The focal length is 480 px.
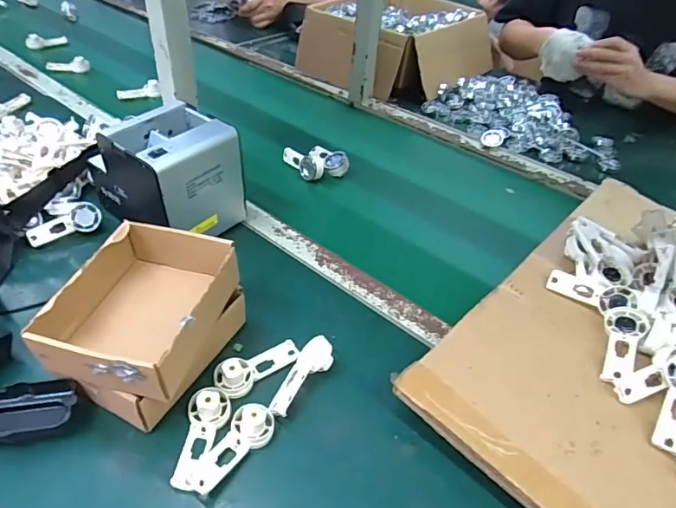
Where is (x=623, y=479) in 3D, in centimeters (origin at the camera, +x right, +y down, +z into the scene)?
(24.5, 19.4, 42.7)

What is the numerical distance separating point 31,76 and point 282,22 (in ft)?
2.377

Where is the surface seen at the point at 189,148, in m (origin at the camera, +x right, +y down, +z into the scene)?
(-0.177, -0.125, 0.567)

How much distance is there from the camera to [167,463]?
0.432 meters

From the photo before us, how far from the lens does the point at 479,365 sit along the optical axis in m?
0.492

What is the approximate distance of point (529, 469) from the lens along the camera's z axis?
1.349 ft

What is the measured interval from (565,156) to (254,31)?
1037 mm

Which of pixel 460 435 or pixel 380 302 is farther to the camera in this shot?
pixel 380 302

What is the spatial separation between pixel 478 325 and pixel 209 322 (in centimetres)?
28.4

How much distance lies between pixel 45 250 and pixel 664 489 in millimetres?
738

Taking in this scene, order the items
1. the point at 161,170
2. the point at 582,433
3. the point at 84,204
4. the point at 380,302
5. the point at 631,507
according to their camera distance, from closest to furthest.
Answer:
the point at 631,507
the point at 582,433
the point at 161,170
the point at 380,302
the point at 84,204

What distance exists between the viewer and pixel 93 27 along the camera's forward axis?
56.87 inches

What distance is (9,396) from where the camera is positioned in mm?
464

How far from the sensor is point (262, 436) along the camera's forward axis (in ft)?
1.475

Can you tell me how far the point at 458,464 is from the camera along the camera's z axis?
443 millimetres

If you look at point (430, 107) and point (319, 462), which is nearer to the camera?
point (319, 462)

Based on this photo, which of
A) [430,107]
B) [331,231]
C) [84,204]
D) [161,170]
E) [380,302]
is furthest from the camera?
[430,107]

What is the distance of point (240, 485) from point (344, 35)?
983 mm

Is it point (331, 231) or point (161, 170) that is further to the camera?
point (331, 231)

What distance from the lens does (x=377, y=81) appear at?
3.387ft

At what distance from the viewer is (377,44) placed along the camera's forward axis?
0.987 m

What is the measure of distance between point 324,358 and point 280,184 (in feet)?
1.279

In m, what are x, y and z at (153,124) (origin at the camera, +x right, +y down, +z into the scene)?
(-0.244, -0.171, 0.627)
